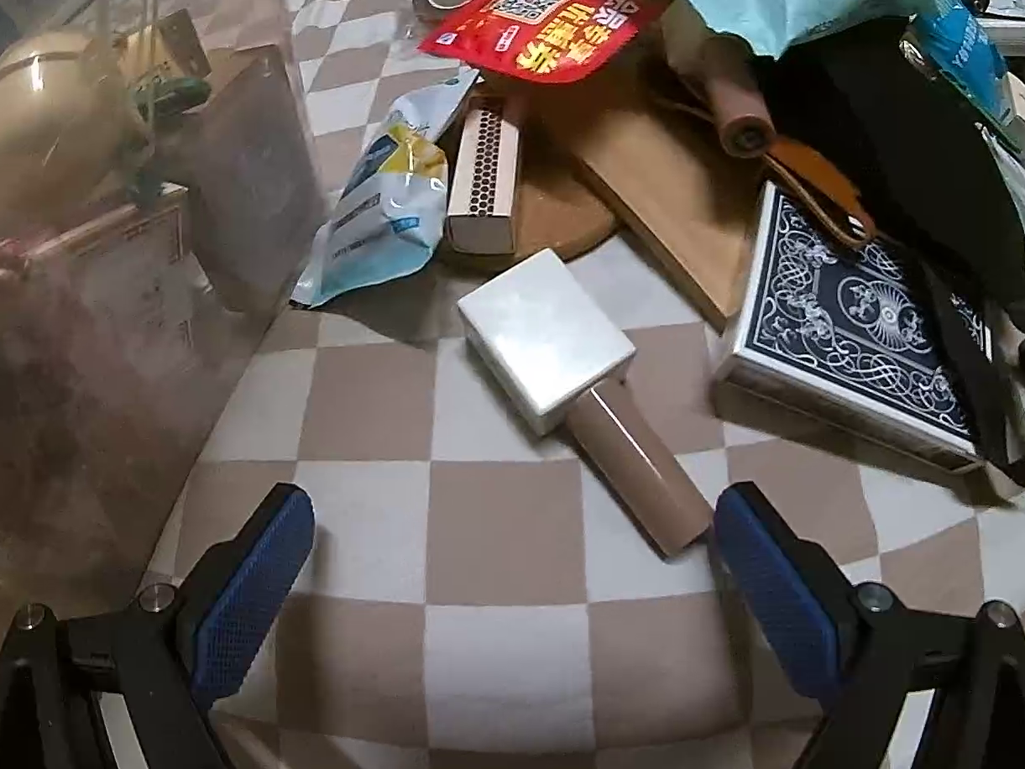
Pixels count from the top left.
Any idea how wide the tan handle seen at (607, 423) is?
1.6 centimetres.

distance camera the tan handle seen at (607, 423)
11.9 centimetres.

